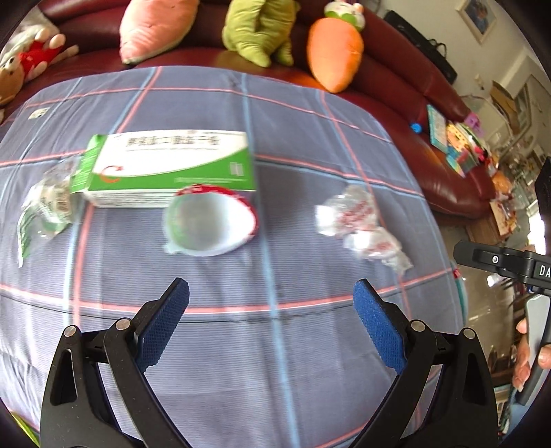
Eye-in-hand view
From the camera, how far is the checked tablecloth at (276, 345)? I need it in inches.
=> 5.8 inches
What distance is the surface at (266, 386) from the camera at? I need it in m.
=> 0.128 metres
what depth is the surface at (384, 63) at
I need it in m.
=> 0.719 metres
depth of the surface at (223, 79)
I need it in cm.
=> 30.9 centimetres
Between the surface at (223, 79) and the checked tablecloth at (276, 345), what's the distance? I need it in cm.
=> 40.0 centimetres
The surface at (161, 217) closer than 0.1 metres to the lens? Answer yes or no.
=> No
